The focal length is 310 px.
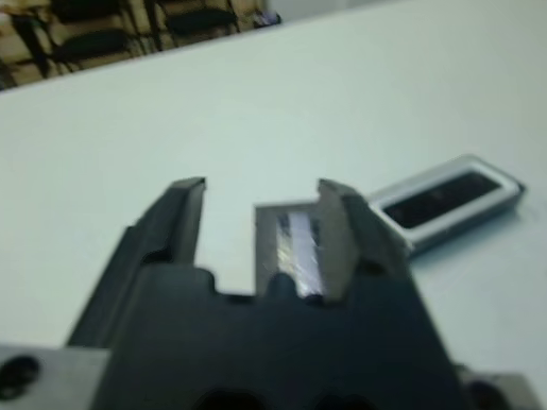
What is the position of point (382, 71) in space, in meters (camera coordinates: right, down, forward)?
(0.153, -0.187, 0.451)

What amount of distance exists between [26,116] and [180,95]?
0.251m

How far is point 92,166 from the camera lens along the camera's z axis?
1.138 ft

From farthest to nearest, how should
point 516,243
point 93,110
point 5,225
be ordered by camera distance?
point 93,110
point 5,225
point 516,243

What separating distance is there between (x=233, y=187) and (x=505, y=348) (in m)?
0.222

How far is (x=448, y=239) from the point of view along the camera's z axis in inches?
8.42

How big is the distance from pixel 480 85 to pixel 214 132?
0.327 meters

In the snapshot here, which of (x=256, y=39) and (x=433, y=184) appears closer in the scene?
(x=433, y=184)

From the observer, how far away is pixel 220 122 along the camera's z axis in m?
0.392

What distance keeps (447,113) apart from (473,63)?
0.157m

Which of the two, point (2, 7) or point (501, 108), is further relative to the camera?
point (2, 7)

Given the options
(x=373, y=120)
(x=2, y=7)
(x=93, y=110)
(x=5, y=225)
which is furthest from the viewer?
(x=2, y=7)

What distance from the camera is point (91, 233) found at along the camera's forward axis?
26.3cm

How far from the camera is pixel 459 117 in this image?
34.1cm

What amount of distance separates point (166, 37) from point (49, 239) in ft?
7.356

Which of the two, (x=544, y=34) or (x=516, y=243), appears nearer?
(x=516, y=243)

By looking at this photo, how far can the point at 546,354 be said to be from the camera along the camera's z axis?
0.160m

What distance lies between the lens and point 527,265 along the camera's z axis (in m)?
0.200

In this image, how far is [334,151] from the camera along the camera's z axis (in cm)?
31.8

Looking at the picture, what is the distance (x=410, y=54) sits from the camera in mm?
487

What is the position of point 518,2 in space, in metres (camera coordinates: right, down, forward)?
(0.496, -0.410, 0.646)

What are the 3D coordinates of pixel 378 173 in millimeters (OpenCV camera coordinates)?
(94, -28, 284)

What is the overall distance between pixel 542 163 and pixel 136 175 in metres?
0.374
